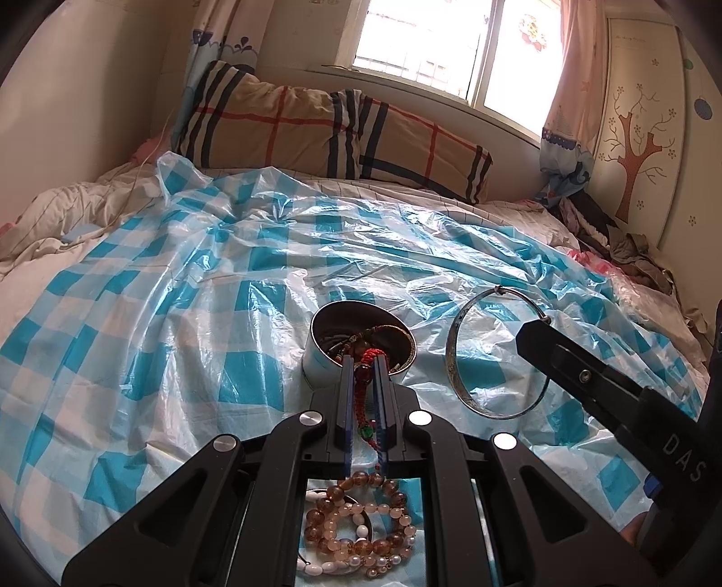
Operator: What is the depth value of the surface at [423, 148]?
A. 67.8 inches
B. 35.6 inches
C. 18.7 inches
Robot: B.
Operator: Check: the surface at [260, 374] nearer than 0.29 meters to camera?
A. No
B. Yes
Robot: B.
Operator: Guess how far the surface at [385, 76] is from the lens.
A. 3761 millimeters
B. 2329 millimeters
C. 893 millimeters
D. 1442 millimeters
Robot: C.
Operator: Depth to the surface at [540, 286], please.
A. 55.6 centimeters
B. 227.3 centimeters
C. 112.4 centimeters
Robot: A.
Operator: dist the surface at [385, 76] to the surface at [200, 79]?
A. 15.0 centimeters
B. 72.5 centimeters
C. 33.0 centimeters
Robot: B.
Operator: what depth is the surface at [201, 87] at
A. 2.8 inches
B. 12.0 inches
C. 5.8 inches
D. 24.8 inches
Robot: D.
